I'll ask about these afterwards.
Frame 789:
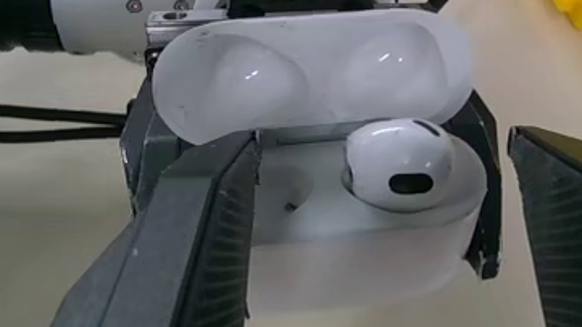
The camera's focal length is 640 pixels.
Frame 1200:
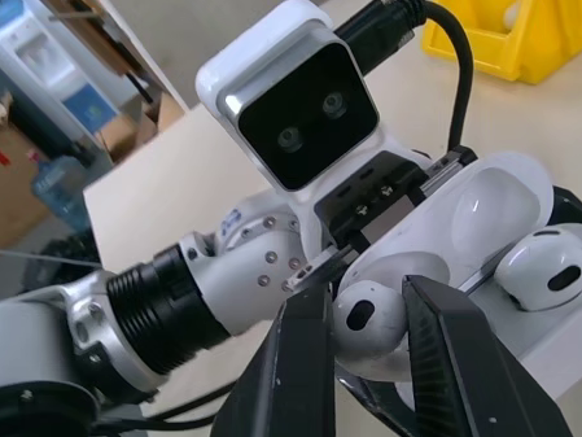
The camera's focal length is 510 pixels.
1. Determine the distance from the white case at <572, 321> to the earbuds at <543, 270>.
0.5 inches
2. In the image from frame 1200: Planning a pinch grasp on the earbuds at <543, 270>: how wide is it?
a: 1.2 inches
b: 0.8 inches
b
